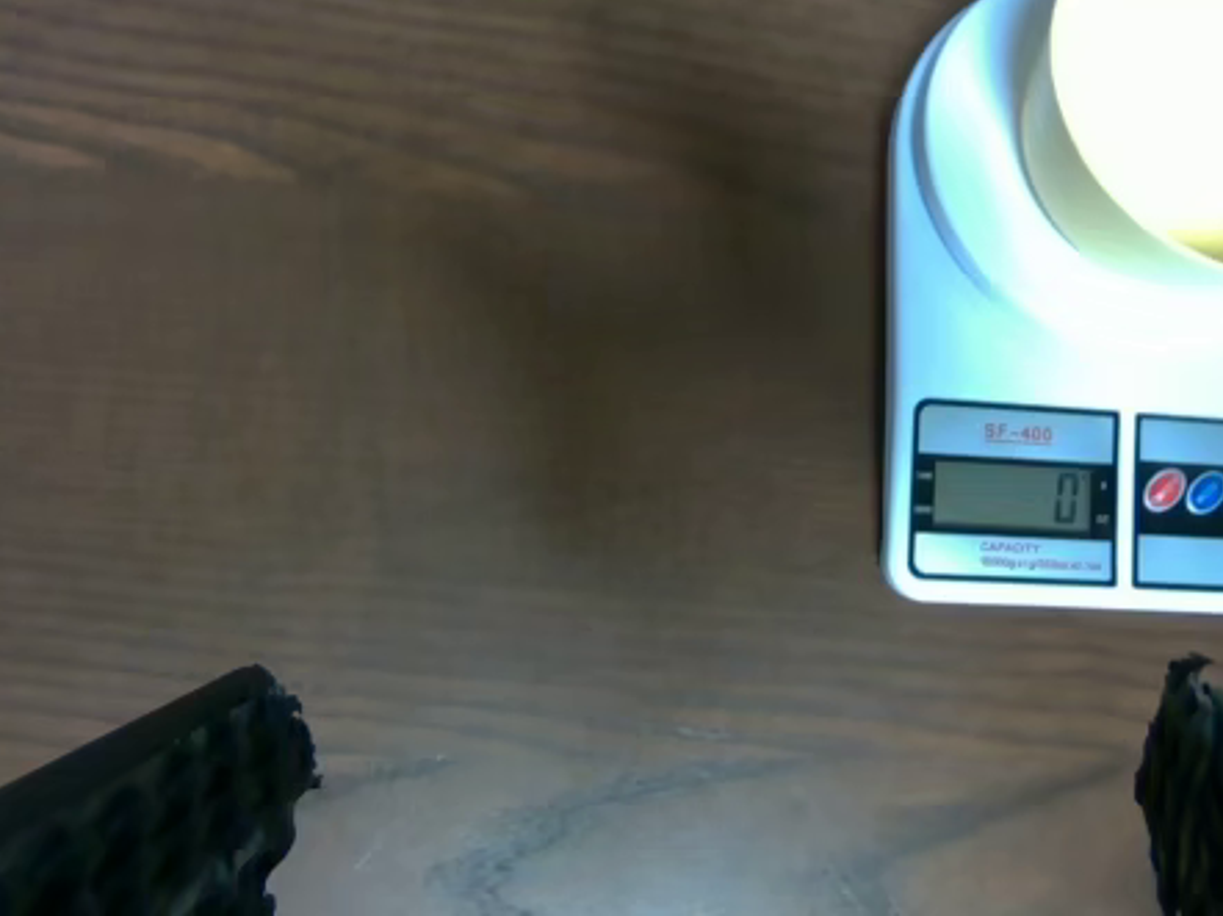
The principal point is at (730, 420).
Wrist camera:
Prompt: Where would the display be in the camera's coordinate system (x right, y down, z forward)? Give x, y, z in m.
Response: (0.080, 0.025, 0.279)

